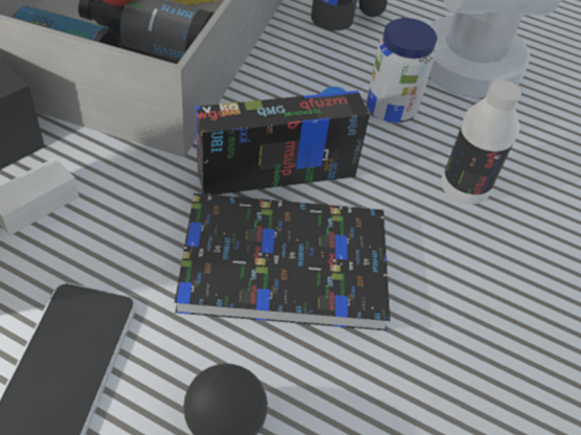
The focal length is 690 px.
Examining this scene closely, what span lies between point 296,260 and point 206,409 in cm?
19.2

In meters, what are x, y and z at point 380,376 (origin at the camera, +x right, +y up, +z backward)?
(0.080, -0.142, -0.608)

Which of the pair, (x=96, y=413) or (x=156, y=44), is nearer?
(x=96, y=413)

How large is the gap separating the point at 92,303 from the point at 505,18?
56.7cm

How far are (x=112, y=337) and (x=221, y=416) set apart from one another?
146mm

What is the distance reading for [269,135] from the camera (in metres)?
0.679

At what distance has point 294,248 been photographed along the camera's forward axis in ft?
2.194

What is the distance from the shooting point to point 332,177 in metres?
0.752

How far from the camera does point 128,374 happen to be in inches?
23.13

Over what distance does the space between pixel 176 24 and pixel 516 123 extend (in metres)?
0.405

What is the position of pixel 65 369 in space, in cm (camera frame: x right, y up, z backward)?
(-19.1, -12.9, -57.7)

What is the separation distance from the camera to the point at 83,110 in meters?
0.757

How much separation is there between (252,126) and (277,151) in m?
0.046

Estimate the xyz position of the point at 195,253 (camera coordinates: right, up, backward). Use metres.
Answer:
(-0.091, -0.035, -0.654)

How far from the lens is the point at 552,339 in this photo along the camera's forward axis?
2.129 feet

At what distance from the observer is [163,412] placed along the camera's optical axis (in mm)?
569

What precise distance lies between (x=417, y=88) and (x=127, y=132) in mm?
331

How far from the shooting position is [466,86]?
2.807 feet

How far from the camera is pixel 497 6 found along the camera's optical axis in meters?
0.789
